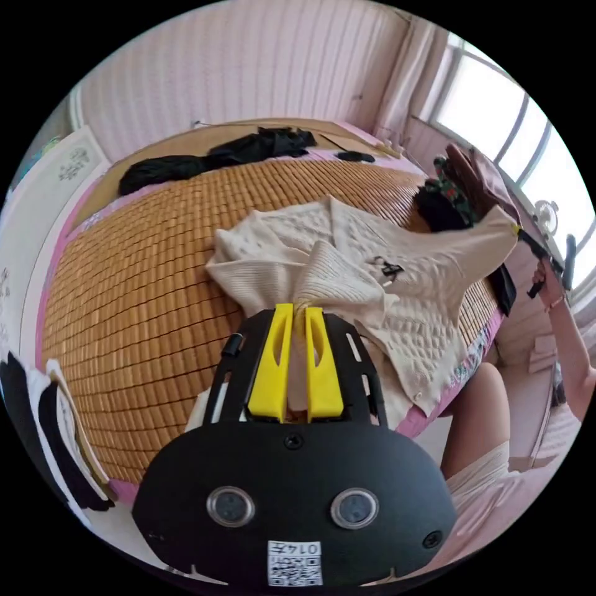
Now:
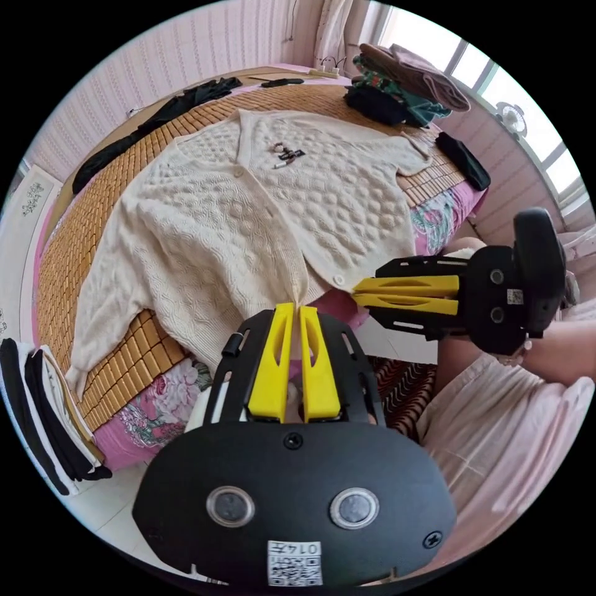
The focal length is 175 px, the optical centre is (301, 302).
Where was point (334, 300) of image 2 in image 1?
hidden
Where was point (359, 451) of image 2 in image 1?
on the gripper
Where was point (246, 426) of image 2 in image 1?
on the gripper
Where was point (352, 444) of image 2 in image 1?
on the gripper
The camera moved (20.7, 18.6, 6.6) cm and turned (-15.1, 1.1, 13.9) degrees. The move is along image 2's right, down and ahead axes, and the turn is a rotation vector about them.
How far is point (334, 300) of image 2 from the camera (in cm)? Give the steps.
In image 1: hidden, so can't triangulate
Depth ≈ 29.8 cm
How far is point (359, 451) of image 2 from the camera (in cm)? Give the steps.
In image 1: it moves with the camera, so can't triangulate
Depth ≈ 4.2 cm
